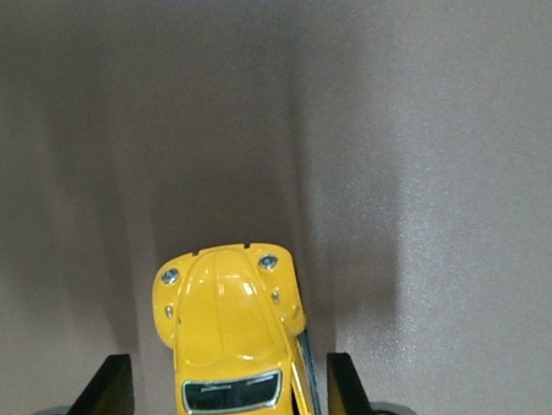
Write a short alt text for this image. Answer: Yellow toy car on a grey surface, seen from above between gripper fingers.
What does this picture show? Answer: A yellow toy car sits on a plain grey surface between two dark gripper fingers at the bottom of the view.
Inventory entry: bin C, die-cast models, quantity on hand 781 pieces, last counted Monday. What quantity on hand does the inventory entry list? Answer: 781 pieces
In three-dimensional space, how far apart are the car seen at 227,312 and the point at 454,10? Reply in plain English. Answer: Around 11.3 cm.
